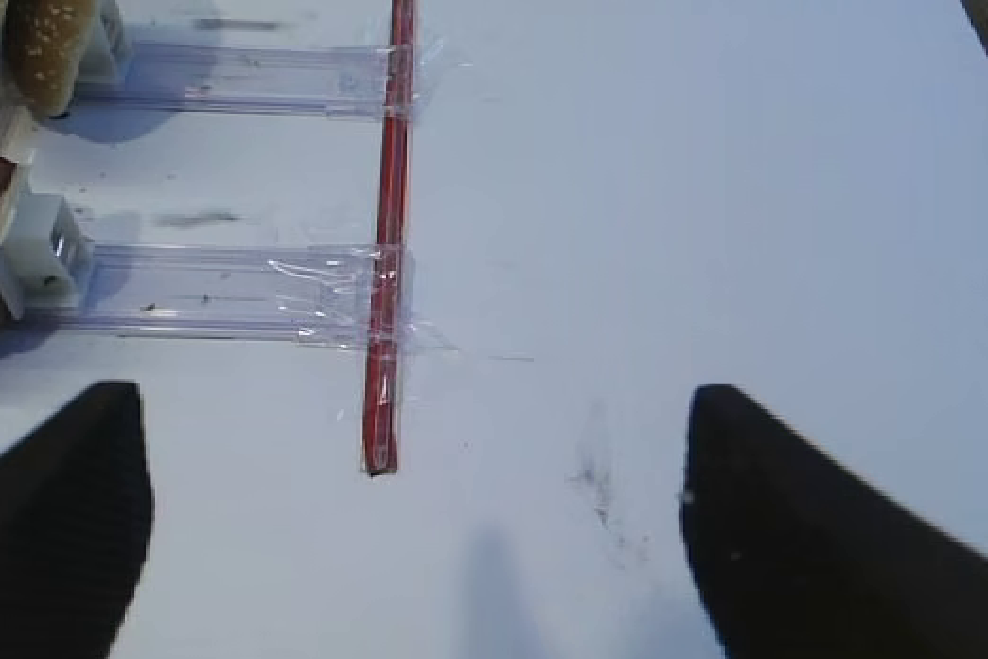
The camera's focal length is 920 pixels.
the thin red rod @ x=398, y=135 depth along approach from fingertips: 10.6 inches
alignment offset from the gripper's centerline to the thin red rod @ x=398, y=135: left: 0.2 inches, down: 1.7 inches
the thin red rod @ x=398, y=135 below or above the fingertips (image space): above
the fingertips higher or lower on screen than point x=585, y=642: higher
